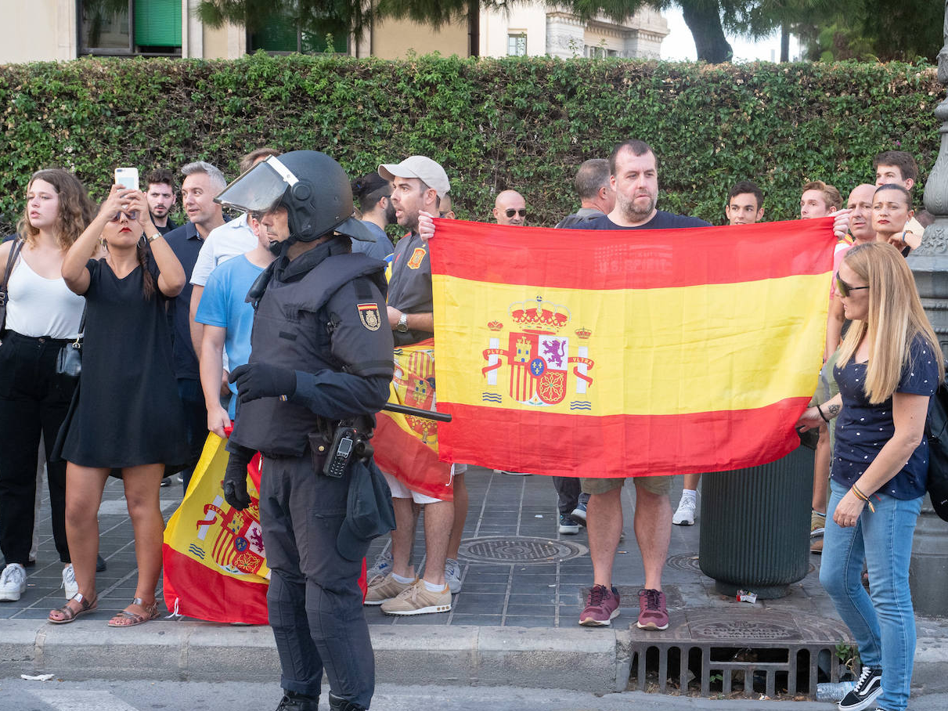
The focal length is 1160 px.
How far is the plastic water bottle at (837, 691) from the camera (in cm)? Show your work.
Edges: (815, 691), (853, 688)
Actual span ~ 15.9 cm
Apparent span = sqrt((853 - 815)**2 + (691 - 688)**2) = 38 px
Distance from the camera = focal length * actual span / apparent span = 1160 * 15.9 / 38 = 485.4 cm
